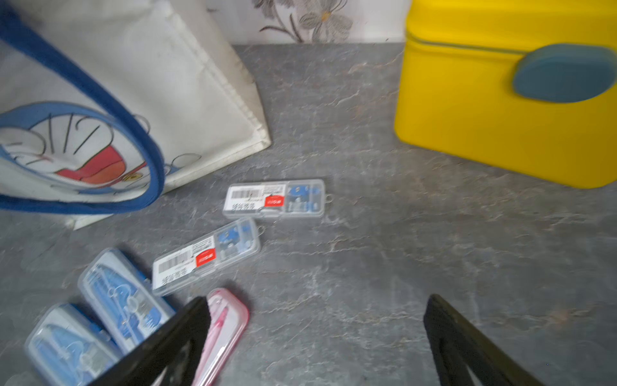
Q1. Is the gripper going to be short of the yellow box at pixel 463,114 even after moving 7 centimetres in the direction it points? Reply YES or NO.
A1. YES

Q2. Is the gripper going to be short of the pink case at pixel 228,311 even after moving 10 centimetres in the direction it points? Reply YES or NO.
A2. NO

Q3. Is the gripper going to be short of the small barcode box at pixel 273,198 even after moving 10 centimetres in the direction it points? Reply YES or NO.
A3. YES

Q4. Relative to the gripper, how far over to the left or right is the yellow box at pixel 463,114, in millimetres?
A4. right: 133 millimetres

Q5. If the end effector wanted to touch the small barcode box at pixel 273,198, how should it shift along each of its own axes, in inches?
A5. left: 1.9 inches / down: 1.5 inches / forward: 6.5 inches

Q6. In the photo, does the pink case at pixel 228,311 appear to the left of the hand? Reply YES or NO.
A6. YES

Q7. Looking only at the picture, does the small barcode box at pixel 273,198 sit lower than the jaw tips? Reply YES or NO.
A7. NO

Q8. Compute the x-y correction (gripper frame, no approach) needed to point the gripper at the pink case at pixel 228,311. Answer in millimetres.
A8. left: 87 millimetres / down: 115 millimetres

